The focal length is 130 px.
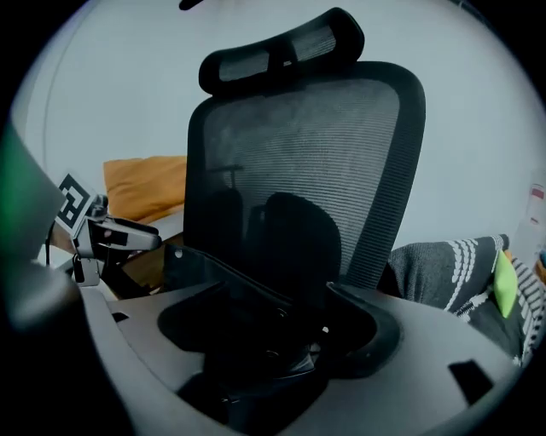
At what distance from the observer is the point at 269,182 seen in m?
0.218

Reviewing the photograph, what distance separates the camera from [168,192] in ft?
1.303

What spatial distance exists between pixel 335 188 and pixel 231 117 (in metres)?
0.291

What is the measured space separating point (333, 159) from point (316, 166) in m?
0.027

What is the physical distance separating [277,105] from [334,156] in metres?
0.158

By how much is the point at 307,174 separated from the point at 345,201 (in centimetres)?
7.0

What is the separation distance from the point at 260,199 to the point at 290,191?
0.055 meters

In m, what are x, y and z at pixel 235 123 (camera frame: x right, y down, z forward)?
(-0.091, -0.223, 0.250)

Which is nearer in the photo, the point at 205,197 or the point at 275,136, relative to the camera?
the point at 275,136

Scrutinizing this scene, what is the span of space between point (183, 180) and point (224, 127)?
1.057 feet

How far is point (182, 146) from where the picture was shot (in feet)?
2.081

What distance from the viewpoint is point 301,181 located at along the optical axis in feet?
0.645

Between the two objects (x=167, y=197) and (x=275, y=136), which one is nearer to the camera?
(x=275, y=136)

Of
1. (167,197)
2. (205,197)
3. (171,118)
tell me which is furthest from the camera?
(171,118)

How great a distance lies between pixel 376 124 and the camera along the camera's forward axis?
14.5cm

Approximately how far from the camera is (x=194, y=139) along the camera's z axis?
0.988 ft

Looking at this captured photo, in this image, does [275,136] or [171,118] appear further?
[171,118]

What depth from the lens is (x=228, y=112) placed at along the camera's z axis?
258mm

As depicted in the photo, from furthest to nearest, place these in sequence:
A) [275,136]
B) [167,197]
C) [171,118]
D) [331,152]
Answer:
[171,118] → [167,197] → [275,136] → [331,152]

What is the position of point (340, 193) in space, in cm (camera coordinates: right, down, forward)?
(9.4, -3.7, 17.2)

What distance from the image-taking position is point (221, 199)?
259mm

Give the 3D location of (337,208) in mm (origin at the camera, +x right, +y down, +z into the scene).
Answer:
(88, -16, 173)

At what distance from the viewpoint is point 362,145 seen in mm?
160
